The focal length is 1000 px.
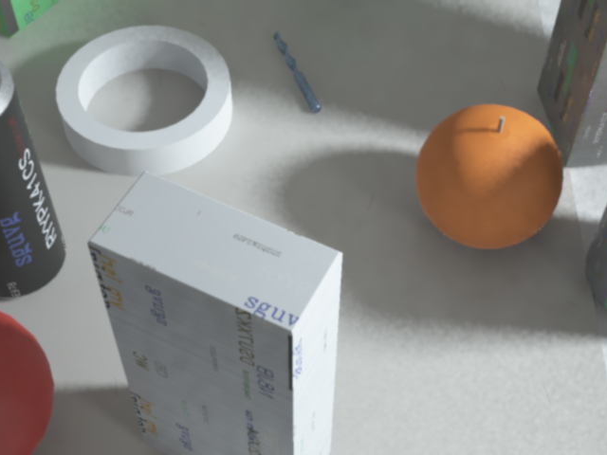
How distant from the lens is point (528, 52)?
2.111ft

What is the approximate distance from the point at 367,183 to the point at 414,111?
0.07 m

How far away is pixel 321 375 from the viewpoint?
1.293 ft

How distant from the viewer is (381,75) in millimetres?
630

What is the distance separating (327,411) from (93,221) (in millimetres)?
198

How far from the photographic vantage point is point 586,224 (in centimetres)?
56.3

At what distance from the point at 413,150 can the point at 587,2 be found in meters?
0.13

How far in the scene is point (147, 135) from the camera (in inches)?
22.34

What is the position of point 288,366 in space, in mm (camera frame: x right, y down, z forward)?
(-5, 48, 345)

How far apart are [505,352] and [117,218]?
24.1 cm

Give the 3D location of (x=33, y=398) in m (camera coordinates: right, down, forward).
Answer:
(-0.117, 0.074, 0.437)

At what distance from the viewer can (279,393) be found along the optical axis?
366mm

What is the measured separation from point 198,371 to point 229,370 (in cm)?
2.0

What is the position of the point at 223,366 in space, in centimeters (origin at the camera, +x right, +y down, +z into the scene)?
(-3.0, 5.1, 37.1)

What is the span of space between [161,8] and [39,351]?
0.968ft

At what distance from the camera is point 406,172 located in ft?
1.91

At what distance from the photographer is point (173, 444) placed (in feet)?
1.52

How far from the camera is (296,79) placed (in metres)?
0.62
